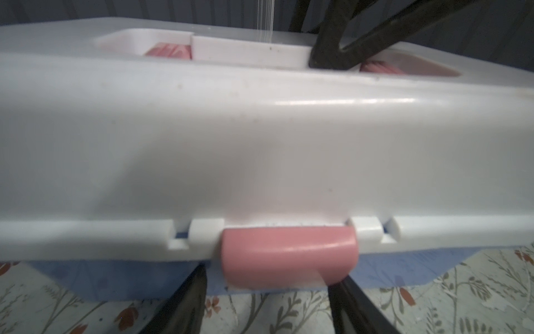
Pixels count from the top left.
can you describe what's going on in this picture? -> a close-up shows a white plastic lid with a pink latch on its front edge, and a bluish container body below it. the tips of two dark gripper fingers reach in at the bottom, and black bars cross the top of the lid. underneath is a pale surface with a floral pattern in reddish and grey-green tones.
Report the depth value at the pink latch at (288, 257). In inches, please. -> 2.5 in
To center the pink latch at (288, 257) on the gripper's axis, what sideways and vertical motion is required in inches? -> 0.3 in right / 1.3 in up
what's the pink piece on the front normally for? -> it's a latch for holding the lid shut on the container.
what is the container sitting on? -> a pale floral-patterned surface
